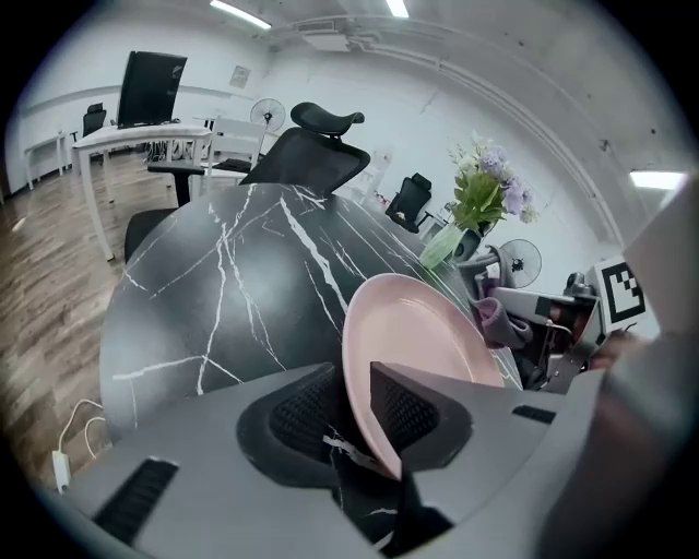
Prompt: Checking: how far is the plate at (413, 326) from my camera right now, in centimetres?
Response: 20.5 cm.

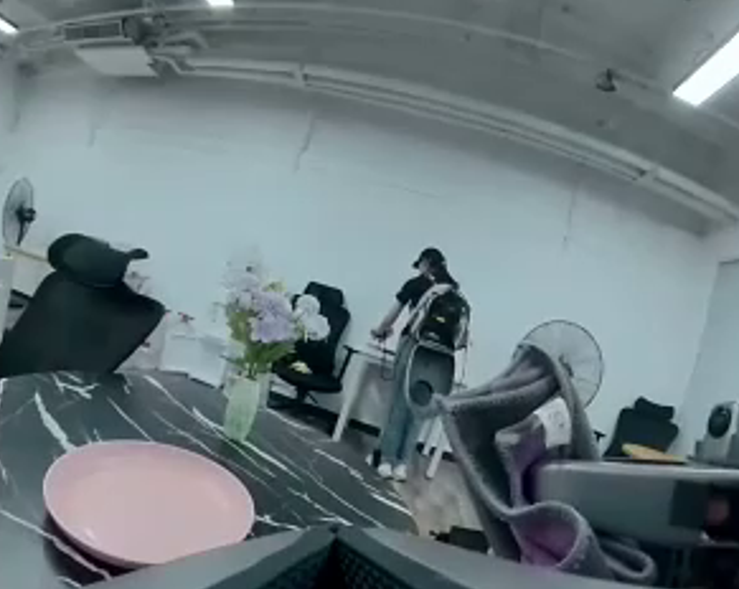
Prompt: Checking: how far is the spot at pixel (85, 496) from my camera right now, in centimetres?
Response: 33.8 cm.

